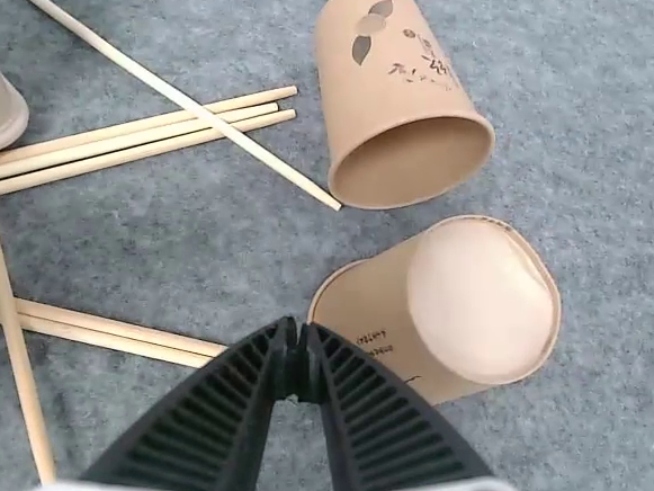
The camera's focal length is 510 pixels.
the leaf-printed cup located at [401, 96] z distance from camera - 20.0 centimetres
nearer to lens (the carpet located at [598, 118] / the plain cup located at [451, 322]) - The plain cup
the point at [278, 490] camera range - 20.3 centimetres
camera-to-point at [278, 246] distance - 23.8 centimetres
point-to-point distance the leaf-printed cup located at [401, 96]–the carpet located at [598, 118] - 17.5 centimetres
